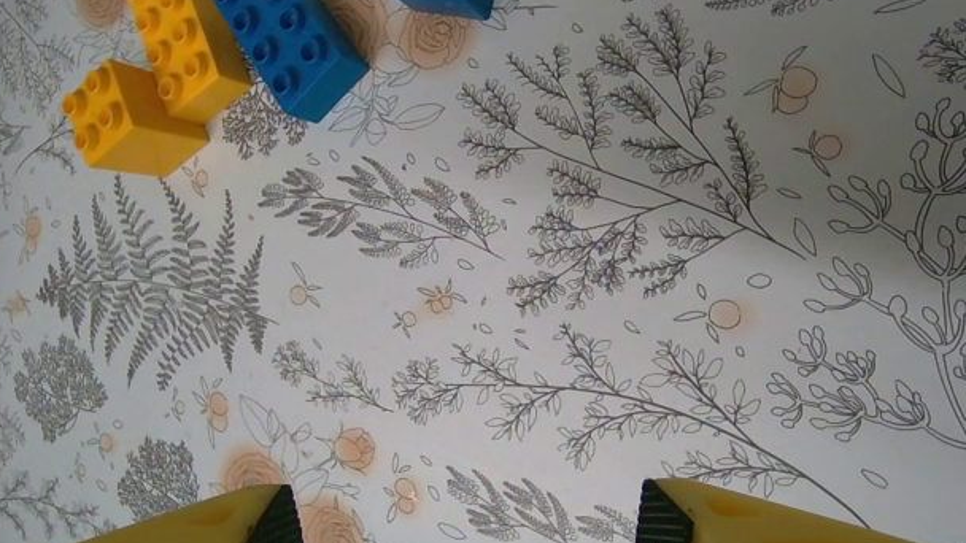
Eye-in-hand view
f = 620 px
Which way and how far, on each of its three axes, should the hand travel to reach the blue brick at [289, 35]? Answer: left: 6 cm, up: 6 cm and forward: 17 cm
